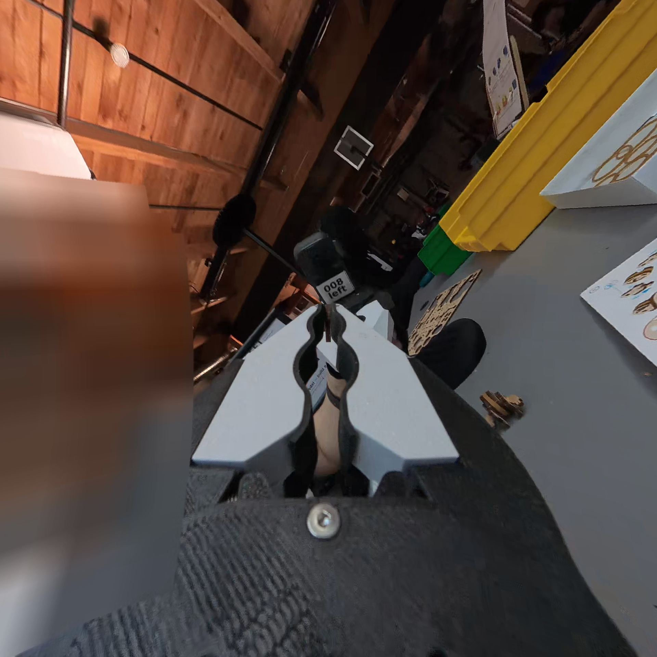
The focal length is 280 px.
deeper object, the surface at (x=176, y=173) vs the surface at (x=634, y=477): surface at (x=176, y=173)
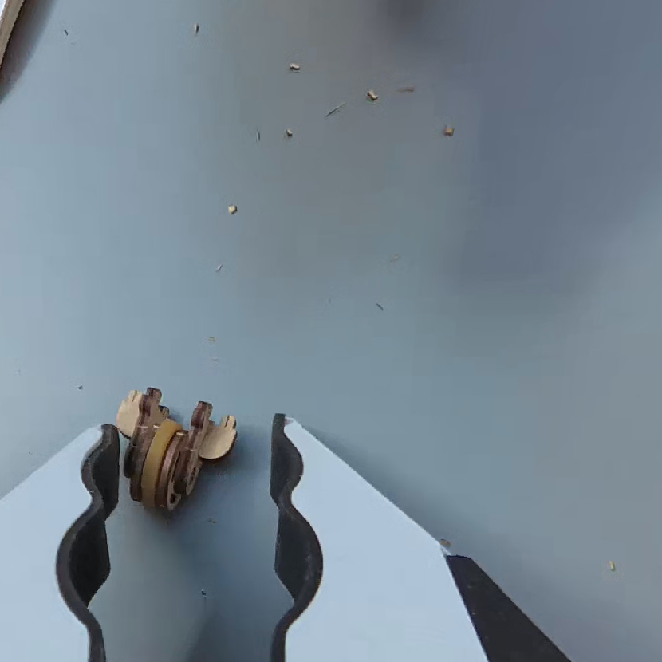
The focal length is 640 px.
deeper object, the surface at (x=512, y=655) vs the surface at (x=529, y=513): surface at (x=529, y=513)
